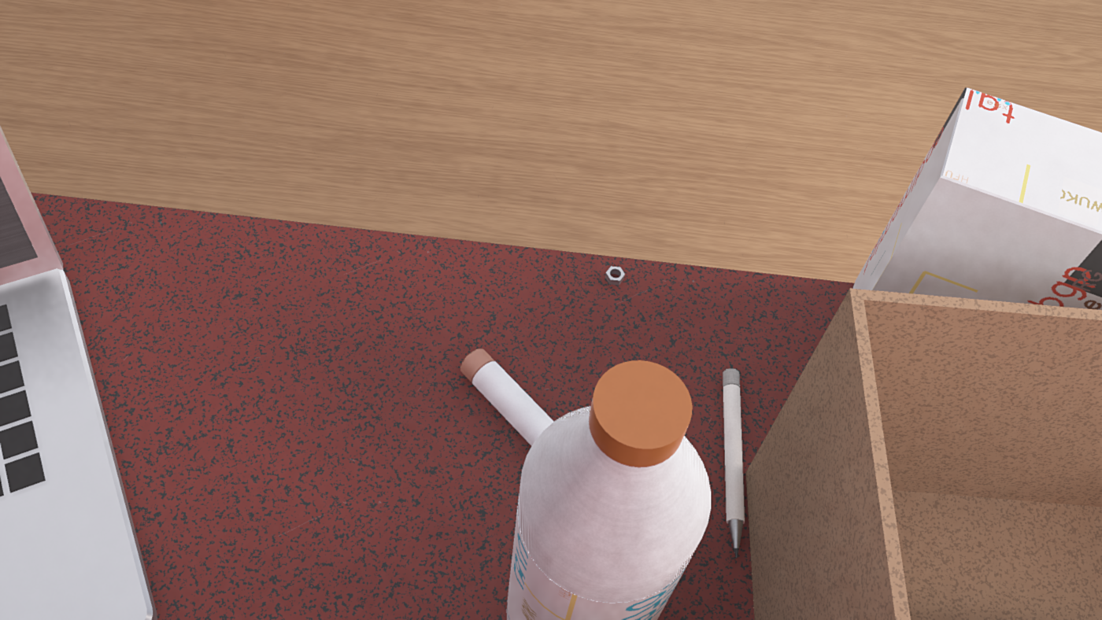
How far is it from the bottle located at (610, 503) over to pixel (679, 568)?
Answer: 1.9 in
Depth reading at the pen located at (733, 456)?
Answer: 20.2 in
What is the depth value of pixel (1063, 495)?
Answer: 20.0 in
Which has the larger distance to the camera, the bottle located at (610, 503) or the nut located at (616, 271)?
Answer: The nut
